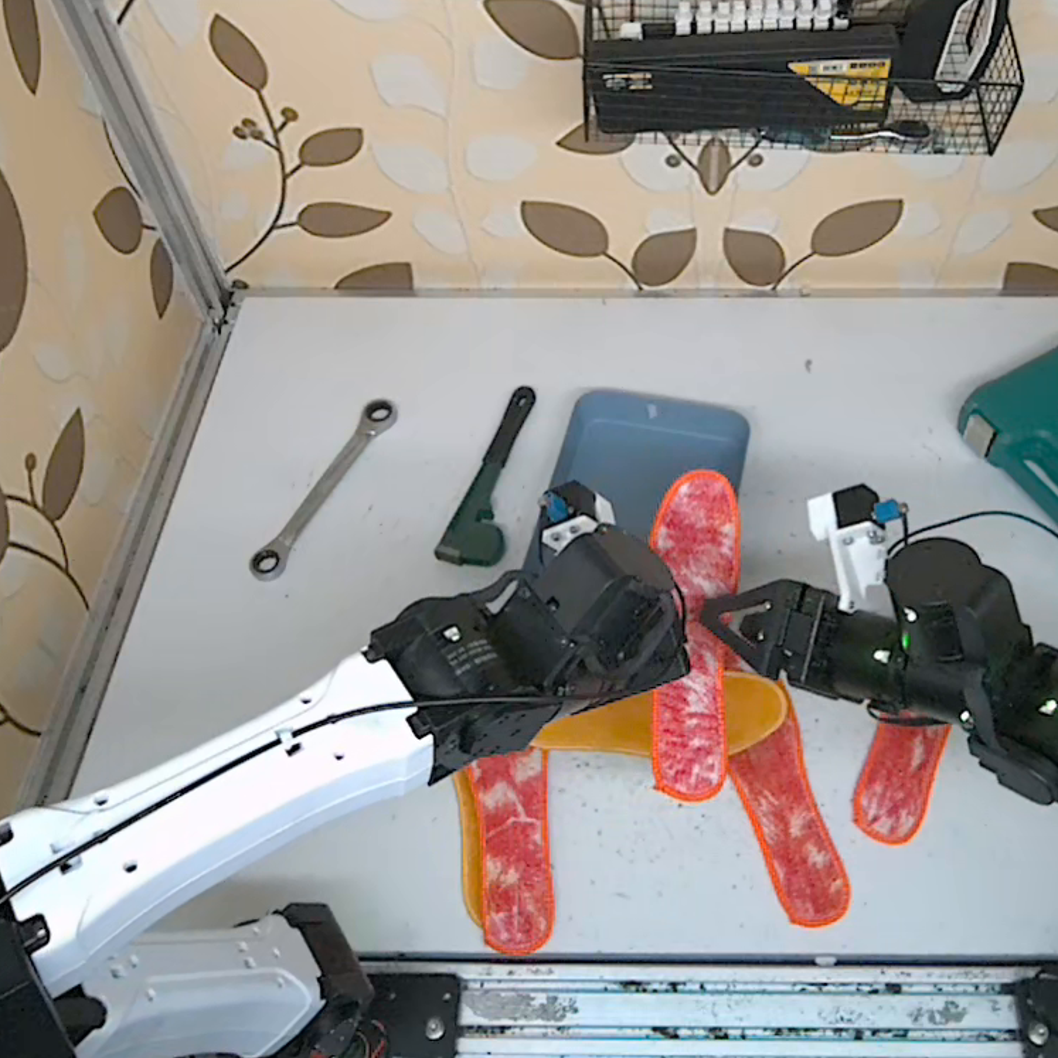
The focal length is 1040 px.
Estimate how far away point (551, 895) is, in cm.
81.5
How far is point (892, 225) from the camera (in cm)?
118.9
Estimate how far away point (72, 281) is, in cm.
99.1
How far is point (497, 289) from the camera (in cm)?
126.9
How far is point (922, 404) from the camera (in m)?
1.119
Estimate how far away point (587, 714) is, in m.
0.610
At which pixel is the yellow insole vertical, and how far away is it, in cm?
(469, 792), 85.6 cm
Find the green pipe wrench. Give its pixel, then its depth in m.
(475, 537), 1.011 m
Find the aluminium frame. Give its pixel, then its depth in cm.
(194, 269), 120.6 cm
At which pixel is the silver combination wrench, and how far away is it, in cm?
(269, 564), 100.0 cm
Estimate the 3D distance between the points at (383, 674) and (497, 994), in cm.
39.8
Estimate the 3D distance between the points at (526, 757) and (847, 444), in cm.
45.6
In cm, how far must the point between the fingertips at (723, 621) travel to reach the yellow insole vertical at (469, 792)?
26.8
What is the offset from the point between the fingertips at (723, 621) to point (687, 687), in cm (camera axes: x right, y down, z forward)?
-2.7, 4.6, -1.3
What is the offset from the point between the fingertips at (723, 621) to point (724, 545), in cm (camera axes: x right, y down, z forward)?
0.2, -5.5, 0.8
